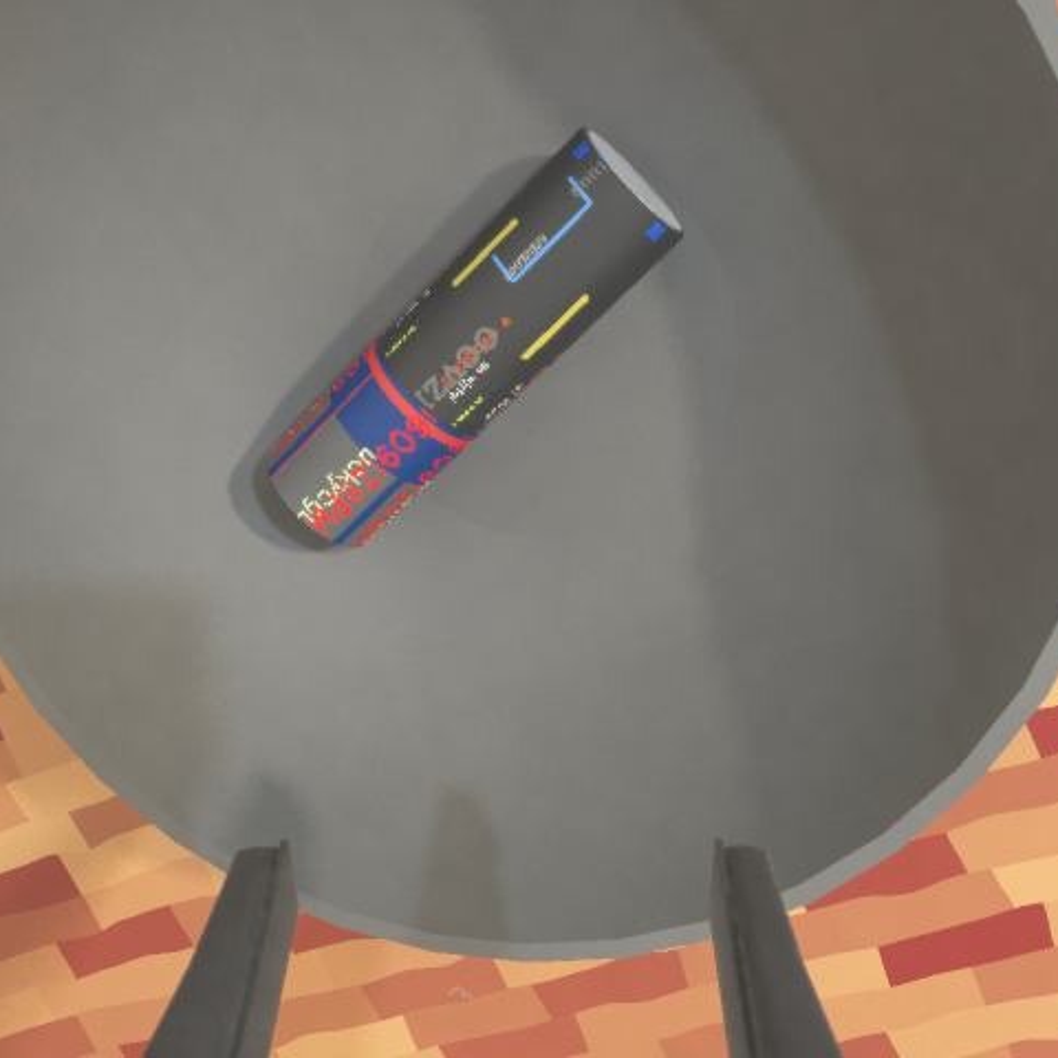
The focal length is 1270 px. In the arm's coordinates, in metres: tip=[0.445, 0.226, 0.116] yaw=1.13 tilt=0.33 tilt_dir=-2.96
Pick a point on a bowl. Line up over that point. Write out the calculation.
Bowl: at (627, 538)
Going straight down, the gripper lands at: (636, 550)
Offset right in the image ≈ -0.001 m
Offset up in the image ≈ 0.003 m
Image right, in the arm's axes = (cos(yaw), sin(yaw)) = (cos(1.13), sin(1.13)) = (0.427, 0.904)
Image up, in the arm's axes = (-sin(yaw), cos(yaw)) = (-0.904, 0.427)
Move = offset right · image right + offset up · image up = -0.001 · (0.427, 0.904) + 0.003 · (-0.904, 0.427) = (-0.003, 0.000) m
New position = tip + move = (0.445, 0.226) + (-0.003, 0.000) = (0.442, 0.226) m
Distance to move = √((-0.003)² + 0.000²) = 0.003 m
Already lined up (within 0.02 m)? 0.003 < 0.02, so yes
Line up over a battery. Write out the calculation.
Battery: at (472, 340)
Going straight down, the gripper lands at: (636, 550)
Offset right in the image ≈ -0.021 m
Offset up in the image ≈ 0.038 m
Image right, in the arm's axes = (cos(yaw), sin(yaw)) = (cos(1.13), sin(1.13)) = (0.427, 0.904)
Image up, in the arm's axes = (-sin(yaw), cos(yaw)) = (-0.904, 0.427)
Move = offset right · image right + offset up · image up = -0.021 · (0.427, 0.904) + 0.038 · (-0.904, 0.427) = (-0.043, -0.003) m
New position = tip + move = (0.445, 0.226) + (-0.043, -0.003) = (0.402, 0.223) m
Distance to move = √((-0.043)² + (-0.003)²) = 0.043 m
Already lined up (within 0.02 m)? 0.043 ≥ 0.02, so no
